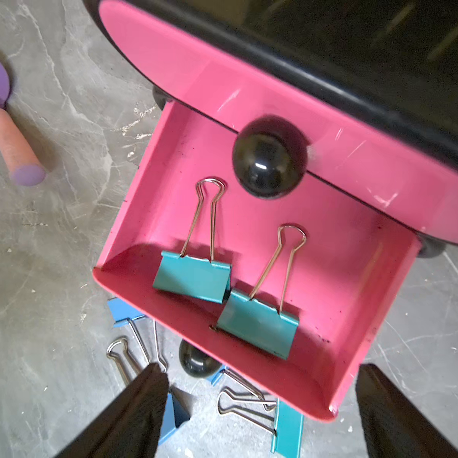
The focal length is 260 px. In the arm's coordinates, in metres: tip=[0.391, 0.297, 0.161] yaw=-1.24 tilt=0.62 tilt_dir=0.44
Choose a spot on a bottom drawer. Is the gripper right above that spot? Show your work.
Bottom drawer: at (354, 260)
Going straight down, the gripper lands at: (266, 331)
Error right in the picture ≈ 0.060 m
Error up in the picture ≈ 0.044 m
Picture right, in the arm's axes = (cos(yaw), sin(yaw)) = (cos(-1.24), sin(-1.24)) = (0.325, -0.946)
Picture up, in the arm's axes = (-sin(yaw), cos(yaw)) = (0.946, 0.325)
Move = error right · picture right + error up · picture up = 0.060 · (0.325, -0.946) + 0.044 · (0.946, 0.325) = (0.061, -0.042) m
Goal = tip + move = (0.391, 0.297) + (0.061, -0.042) = (0.452, 0.255) m
Length of the move = √(0.061² + (-0.042)²) = 0.074 m
Lined up (within 0.02 m)? 0.074 ≥ 0.02, so no
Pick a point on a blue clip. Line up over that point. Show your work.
Blue clip: at (189, 275)
Going straight down, the gripper lands at: (266, 331)
Error right in the picture ≈ -0.053 m
Error up in the picture ≈ 0.033 m
Picture right, in the arm's axes = (cos(yaw), sin(yaw)) = (cos(-1.24), sin(-1.24)) = (0.325, -0.946)
Picture up, in the arm's axes = (-sin(yaw), cos(yaw)) = (0.946, 0.325)
Move = error right · picture right + error up · picture up = -0.053 · (0.325, -0.946) + 0.033 · (0.946, 0.325) = (0.014, 0.061) m
Goal = tip + move = (0.391, 0.297) + (0.014, 0.061) = (0.405, 0.358) m
Length of the move = √(0.014² + 0.061²) = 0.063 m
Already lined up (within 0.02 m)? 0.063 ≥ 0.02, so no
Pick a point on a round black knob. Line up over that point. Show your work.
Round black knob: at (270, 145)
Going straight down, the gripper lands at: (266, 331)
Error right in the picture ≈ 0.004 m
Error up in the picture ≈ 0.078 m
Picture right, in the arm's axes = (cos(yaw), sin(yaw)) = (cos(-1.24), sin(-1.24)) = (0.325, -0.946)
Picture up, in the arm's axes = (-sin(yaw), cos(yaw)) = (0.946, 0.325)
Move = error right · picture right + error up · picture up = 0.004 · (0.325, -0.946) + 0.078 · (0.946, 0.325) = (0.075, 0.022) m
Goal = tip + move = (0.391, 0.297) + (0.075, 0.022) = (0.466, 0.319) m
Length of the move = √(0.075² + 0.022²) = 0.078 m
Already lined up (within 0.02 m)? 0.078 ≥ 0.02, so no
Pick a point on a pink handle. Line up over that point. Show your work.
Pink handle: at (26, 169)
Going straight down, the gripper lands at: (266, 331)
Error right in the picture ≈ -0.231 m
Error up in the picture ≈ 0.124 m
Picture right, in the arm's axes = (cos(yaw), sin(yaw)) = (cos(-1.24), sin(-1.24)) = (0.325, -0.946)
Picture up, in the arm's axes = (-sin(yaw), cos(yaw)) = (0.946, 0.325)
Move = error right · picture right + error up · picture up = -0.231 · (0.325, -0.946) + 0.124 · (0.946, 0.325) = (0.042, 0.259) m
Goal = tip + move = (0.391, 0.297) + (0.042, 0.259) = (0.433, 0.556) m
Length of the move = √(0.042² + 0.259²) = 0.262 m
Already lined up (within 0.02 m)? 0.262 ≥ 0.02, so no
